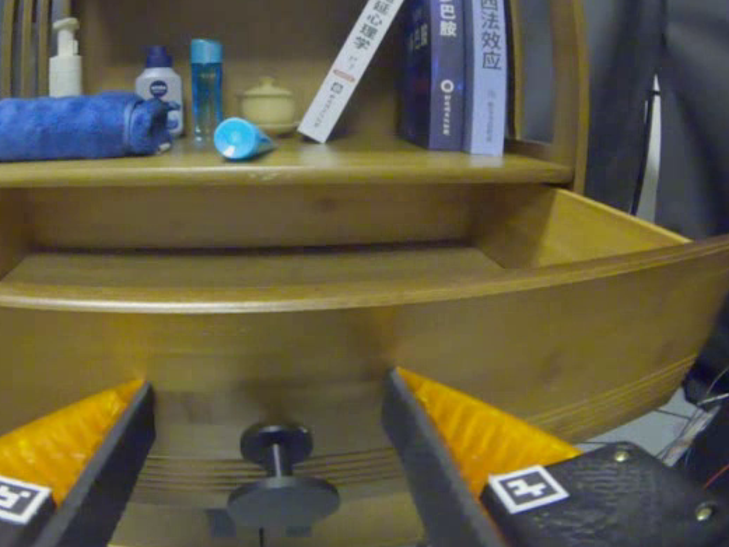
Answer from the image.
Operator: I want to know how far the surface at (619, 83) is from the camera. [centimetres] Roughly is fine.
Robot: 77
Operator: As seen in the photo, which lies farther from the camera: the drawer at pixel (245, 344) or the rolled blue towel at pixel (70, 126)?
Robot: rolled blue towel
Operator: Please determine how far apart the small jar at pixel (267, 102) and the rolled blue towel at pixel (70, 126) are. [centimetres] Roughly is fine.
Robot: 25
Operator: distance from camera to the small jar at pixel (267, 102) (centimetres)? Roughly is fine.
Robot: 48
